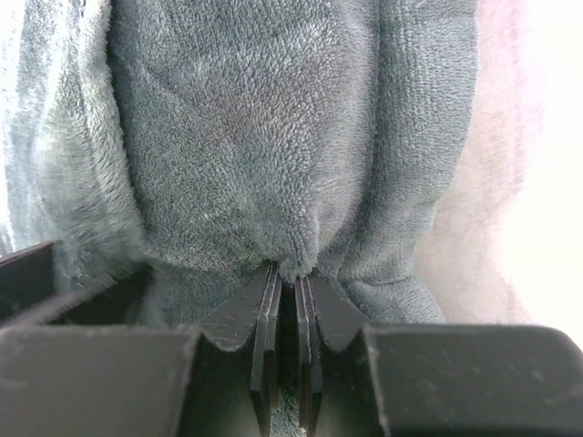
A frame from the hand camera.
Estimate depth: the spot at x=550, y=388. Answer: 3.0 cm.
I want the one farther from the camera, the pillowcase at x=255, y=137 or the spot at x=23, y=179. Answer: The spot at x=23, y=179.
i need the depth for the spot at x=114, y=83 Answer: 13.2 cm.
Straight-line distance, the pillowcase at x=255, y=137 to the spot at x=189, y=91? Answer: 2.8 cm.
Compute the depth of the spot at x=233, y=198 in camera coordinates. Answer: 12.7 cm.
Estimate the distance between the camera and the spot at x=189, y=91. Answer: 12.1 cm.
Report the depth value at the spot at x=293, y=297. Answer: 12.0 cm.
